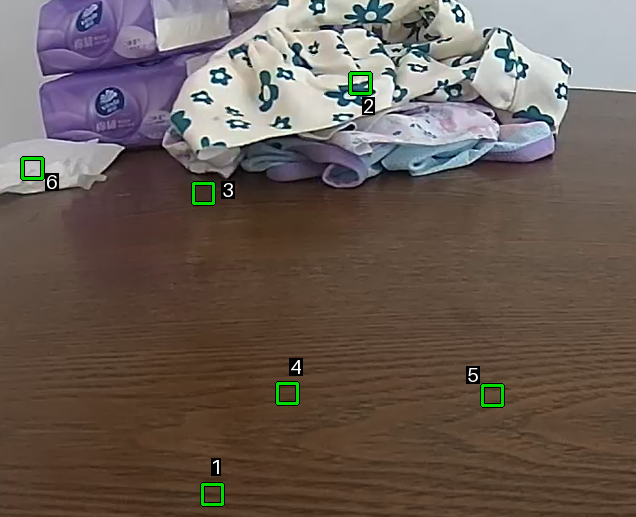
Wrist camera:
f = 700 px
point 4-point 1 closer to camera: Point 1
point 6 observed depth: 52.2 centimeters
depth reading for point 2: 43.3 centimeters
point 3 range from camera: 43.5 centimeters
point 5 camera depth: 21.1 centimeters
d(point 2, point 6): 27.2 centimeters
